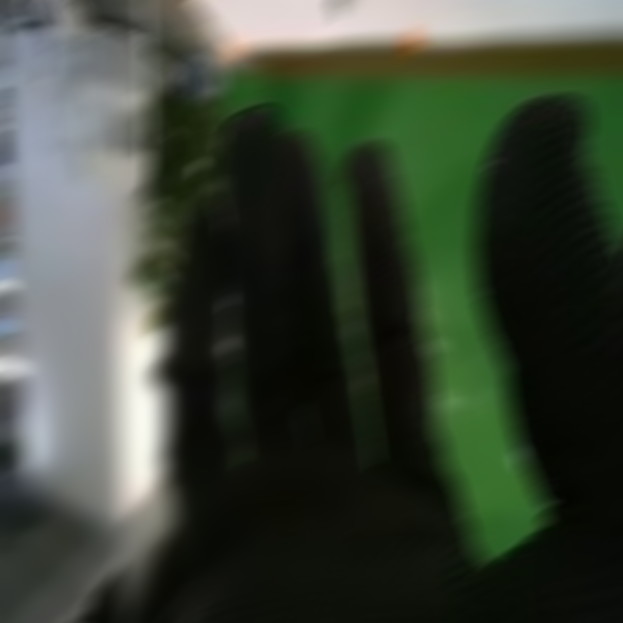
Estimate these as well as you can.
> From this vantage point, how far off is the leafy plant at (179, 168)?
2.57 m
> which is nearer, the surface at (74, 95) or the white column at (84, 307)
the surface at (74, 95)
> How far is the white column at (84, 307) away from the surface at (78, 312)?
0.06 m
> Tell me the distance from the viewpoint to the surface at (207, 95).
2.59 m
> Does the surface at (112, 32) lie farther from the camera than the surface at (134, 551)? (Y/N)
N
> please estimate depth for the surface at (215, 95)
2.58 m
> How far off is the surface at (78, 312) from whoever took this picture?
2.63 m
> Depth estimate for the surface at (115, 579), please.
2.74 m
